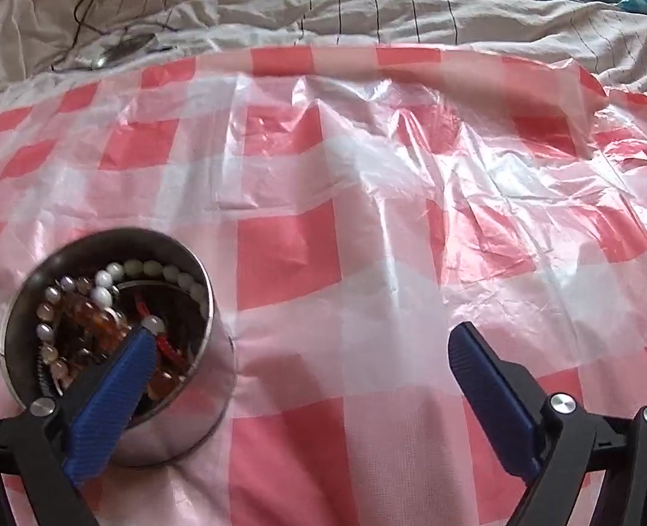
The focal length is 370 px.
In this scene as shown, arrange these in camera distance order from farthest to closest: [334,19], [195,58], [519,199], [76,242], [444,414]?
[334,19] → [195,58] → [519,199] → [76,242] → [444,414]

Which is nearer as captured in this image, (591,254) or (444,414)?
(444,414)

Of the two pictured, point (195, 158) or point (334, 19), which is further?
point (334, 19)

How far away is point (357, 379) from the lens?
0.437ft

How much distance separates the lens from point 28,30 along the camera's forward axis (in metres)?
0.383

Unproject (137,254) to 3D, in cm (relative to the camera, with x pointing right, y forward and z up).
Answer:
(-8.5, 15.3, 0.2)

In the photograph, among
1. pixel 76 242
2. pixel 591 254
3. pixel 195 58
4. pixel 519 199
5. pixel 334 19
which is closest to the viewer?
pixel 76 242

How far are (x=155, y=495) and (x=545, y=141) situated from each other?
0.352 metres

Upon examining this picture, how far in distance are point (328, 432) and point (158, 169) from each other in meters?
0.200

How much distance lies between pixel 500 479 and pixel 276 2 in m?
0.622

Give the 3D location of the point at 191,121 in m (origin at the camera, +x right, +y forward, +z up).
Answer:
(-0.103, 0.258, 0.109)

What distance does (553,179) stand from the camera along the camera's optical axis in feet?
0.747

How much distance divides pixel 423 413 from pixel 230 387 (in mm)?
80

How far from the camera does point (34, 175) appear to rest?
0.213 m

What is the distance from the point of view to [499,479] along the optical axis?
111 mm

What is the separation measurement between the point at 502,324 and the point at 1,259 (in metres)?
0.284

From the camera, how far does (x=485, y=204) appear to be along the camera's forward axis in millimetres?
208

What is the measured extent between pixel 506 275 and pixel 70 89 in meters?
0.480

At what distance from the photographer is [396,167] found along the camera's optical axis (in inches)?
8.68

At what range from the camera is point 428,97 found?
27.3 cm

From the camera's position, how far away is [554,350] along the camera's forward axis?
0.141 meters

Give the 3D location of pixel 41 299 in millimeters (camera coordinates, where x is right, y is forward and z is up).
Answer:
(-129, 133, -21)

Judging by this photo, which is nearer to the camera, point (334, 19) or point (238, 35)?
point (238, 35)
